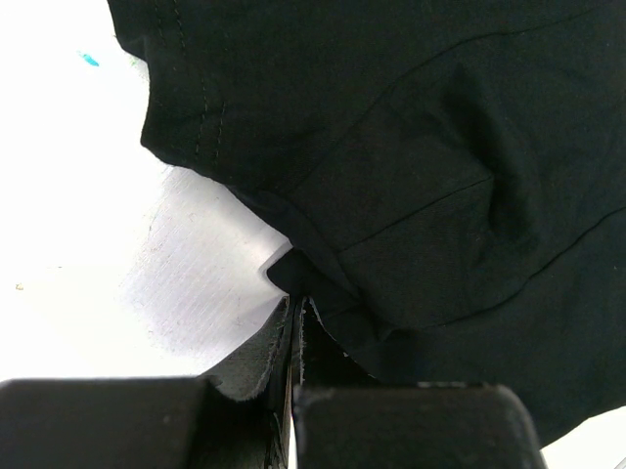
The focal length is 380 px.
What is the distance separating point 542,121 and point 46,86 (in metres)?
0.170

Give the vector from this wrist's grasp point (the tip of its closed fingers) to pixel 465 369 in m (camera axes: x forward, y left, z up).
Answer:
(0.024, -0.075, -0.036)

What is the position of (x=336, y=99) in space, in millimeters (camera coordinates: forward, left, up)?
(128, -6, 47)

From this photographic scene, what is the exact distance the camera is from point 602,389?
19.9 cm

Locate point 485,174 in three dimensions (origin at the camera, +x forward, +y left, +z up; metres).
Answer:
(0.145, -0.063, 0.024)

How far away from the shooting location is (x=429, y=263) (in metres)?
0.149

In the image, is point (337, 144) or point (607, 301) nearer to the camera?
point (337, 144)

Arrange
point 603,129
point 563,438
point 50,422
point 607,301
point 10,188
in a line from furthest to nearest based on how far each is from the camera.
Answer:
1. point 563,438
2. point 607,301
3. point 603,129
4. point 10,188
5. point 50,422

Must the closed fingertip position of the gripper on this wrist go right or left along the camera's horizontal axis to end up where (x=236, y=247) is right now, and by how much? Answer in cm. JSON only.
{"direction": "left", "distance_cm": 2.2}

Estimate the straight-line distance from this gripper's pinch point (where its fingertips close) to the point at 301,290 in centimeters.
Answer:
0.4

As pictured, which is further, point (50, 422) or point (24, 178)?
point (24, 178)

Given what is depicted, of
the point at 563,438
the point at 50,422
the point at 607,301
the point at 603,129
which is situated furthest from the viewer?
the point at 563,438

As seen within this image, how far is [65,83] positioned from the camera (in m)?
0.113

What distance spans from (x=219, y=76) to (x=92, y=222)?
0.210ft

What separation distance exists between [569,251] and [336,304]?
0.107 m

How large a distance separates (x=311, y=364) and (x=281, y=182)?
0.071m

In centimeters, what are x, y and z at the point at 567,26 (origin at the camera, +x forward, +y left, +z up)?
(14.0, -9.2, 7.8)

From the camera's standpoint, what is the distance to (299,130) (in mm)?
129

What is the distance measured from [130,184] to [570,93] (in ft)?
0.542

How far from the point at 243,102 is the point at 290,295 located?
2.64 inches

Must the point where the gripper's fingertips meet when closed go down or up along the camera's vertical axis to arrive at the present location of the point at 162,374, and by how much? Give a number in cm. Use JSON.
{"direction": "down", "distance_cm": 2.9}

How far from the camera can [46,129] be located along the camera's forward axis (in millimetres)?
115

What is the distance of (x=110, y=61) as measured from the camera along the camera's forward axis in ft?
0.373

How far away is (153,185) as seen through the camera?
0.127 m

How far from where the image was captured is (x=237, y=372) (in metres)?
0.077

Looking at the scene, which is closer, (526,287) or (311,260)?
(311,260)

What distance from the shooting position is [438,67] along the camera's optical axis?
132mm
